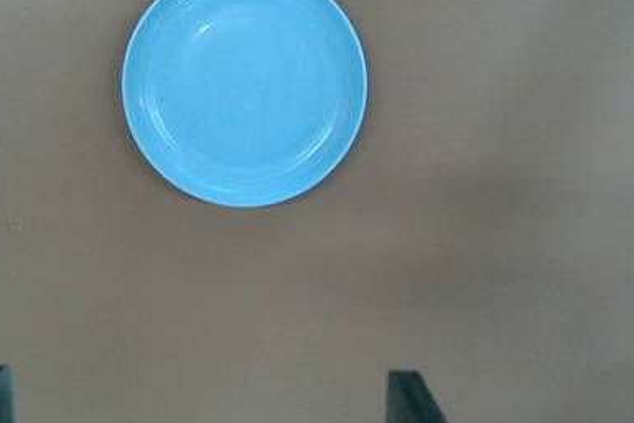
I need to point straight at the blue plate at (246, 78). How much left/right, how much up/down? Use centimetres. No need to be exact. Spell it out.
one centimetre to the right / eight centimetres up
What is the projected distance from the fingertips to the blue plate along the approach direction? Use centimetres. No need to be exact. Spell it out.
thirty-eight centimetres
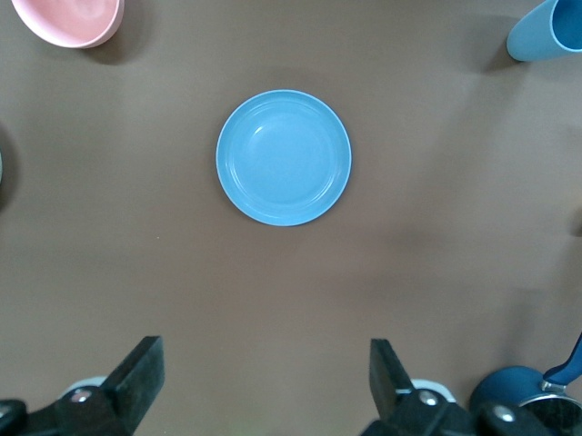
I need to point straight at the blue plate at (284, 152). How much left/right, how much up/down? Use centimetres. No need to be exact. Spell it out.
zero centimetres to the right / twelve centimetres up
What is the projected distance from the fingertips to the blue plate along the approach direction? Use centimetres. No need to be exact. Spell it out.
thirty-eight centimetres
